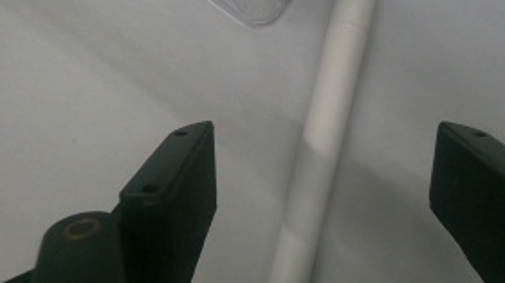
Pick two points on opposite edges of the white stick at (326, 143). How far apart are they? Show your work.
Real span ≈ 1.1 cm
Edges: (304, 138), (339, 147)
Span in pixels = √((339 - 304)² + (147 - 138)²) = 36 px
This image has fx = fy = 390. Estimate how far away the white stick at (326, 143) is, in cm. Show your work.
Depth = focal length × real span / span in pixels = 390 × 1.1 / 36 = 11.9 cm
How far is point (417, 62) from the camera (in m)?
0.129
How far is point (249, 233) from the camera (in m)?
0.130
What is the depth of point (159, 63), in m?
0.141
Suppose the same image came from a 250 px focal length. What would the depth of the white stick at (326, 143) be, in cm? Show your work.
Depth = focal length × real span / span in pixels = 250 × 1.1 / 36 = 7.6 cm
